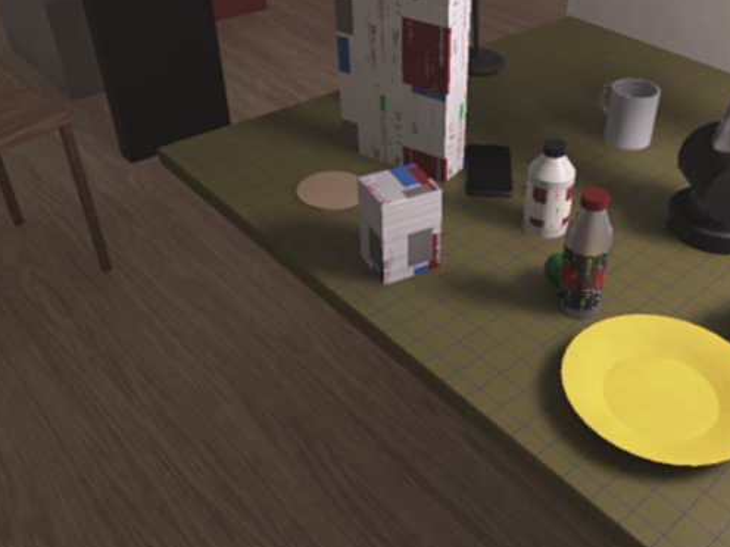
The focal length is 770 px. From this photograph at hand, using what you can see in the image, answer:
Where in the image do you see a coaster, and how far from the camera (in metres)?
(328, 190), 1.125 metres

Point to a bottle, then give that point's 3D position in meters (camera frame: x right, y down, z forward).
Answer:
(549,191), at (0.240, -0.106, 0.974)

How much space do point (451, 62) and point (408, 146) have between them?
0.159 meters

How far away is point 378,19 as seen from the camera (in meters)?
1.055

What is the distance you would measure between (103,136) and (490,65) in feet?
5.673

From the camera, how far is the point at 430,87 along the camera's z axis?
1.062 metres

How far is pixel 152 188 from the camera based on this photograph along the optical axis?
8.080ft

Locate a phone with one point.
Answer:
[489,171]

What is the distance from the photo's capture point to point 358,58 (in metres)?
1.114

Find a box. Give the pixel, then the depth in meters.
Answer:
[399,222], 0.906 meters

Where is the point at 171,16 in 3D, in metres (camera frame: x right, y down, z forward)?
(-0.589, -0.791, 2.419)

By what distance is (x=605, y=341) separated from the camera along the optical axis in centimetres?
83.4

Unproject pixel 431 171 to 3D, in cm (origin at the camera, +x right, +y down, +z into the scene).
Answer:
(10.1, -15.4, 114.2)

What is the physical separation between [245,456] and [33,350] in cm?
62.8

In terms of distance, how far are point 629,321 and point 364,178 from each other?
0.355 metres

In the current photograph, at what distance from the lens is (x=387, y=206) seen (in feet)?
2.902

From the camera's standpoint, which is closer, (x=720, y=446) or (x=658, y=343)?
(x=720, y=446)

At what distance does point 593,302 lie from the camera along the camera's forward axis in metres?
0.871

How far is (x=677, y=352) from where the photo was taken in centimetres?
82.4
